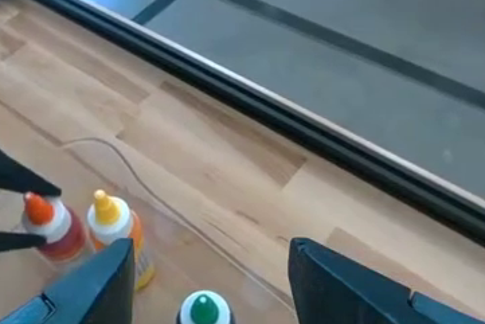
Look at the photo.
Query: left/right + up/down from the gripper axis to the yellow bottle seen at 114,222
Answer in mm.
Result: Go 51 millimeters to the left and 57 millimeters down.
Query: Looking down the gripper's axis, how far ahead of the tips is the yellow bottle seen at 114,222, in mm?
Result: 147 millimeters or so.
